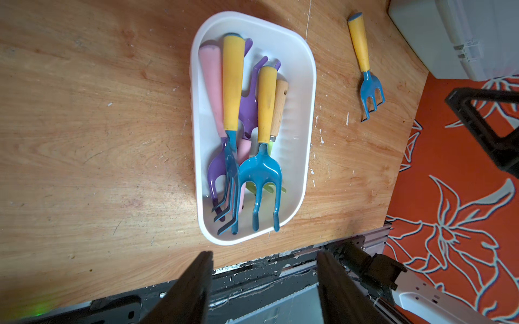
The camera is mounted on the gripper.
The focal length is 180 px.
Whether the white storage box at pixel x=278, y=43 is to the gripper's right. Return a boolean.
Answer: True
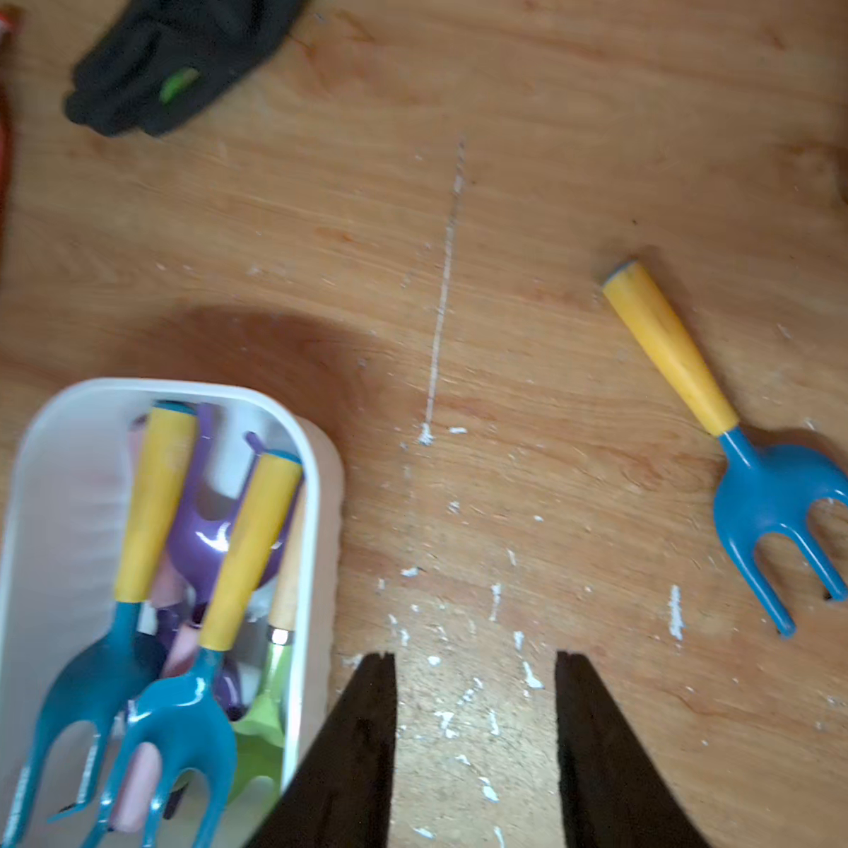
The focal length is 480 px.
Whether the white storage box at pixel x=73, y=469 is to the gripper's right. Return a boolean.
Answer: False
